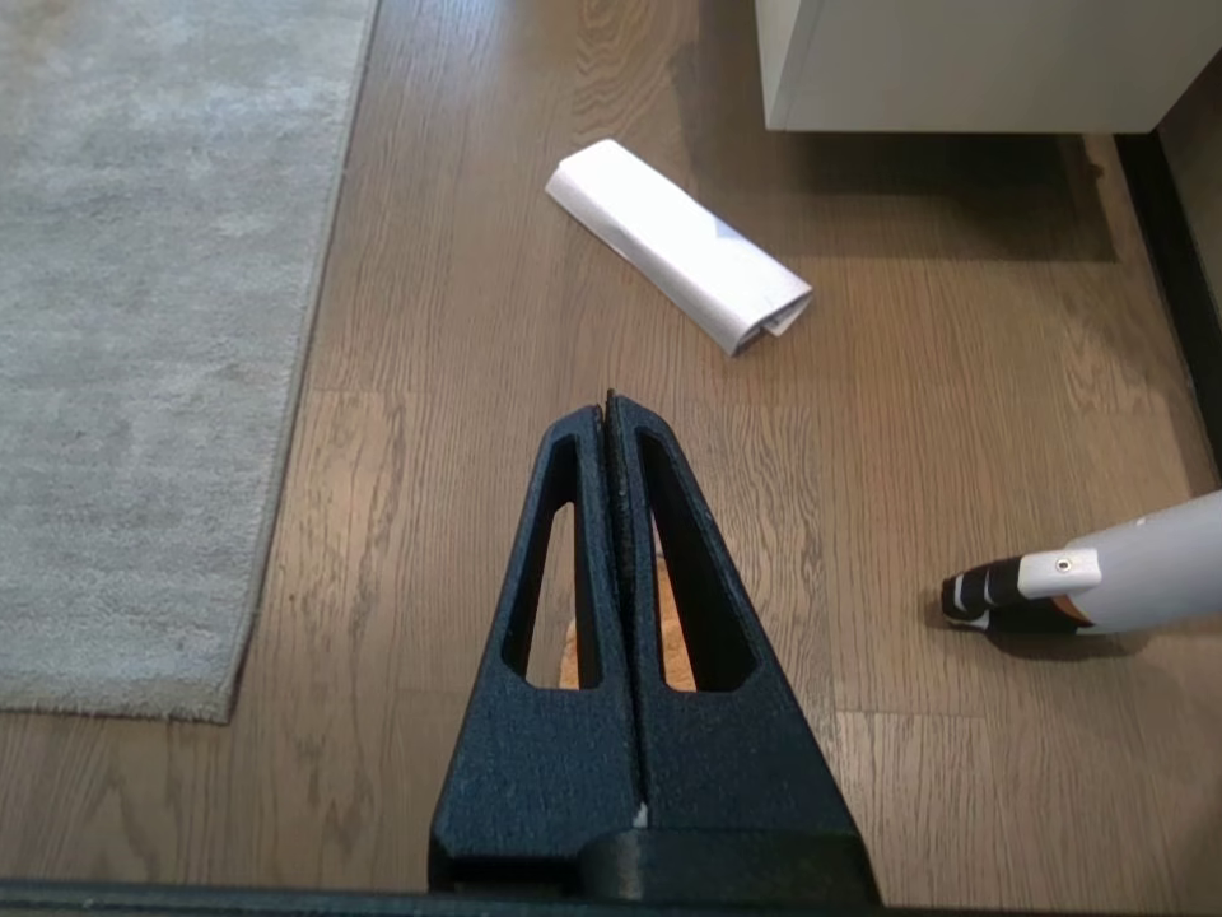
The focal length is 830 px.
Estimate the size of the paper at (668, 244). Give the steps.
Actual span: about 31.1 cm
Opposite edges: (560, 164), (783, 330)
Span in the image = sqrt((783 - 560)^2 + (330 - 164)^2) = 278 px
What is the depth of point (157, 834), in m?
0.68
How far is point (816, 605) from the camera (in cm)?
73.2
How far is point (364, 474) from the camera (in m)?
0.81
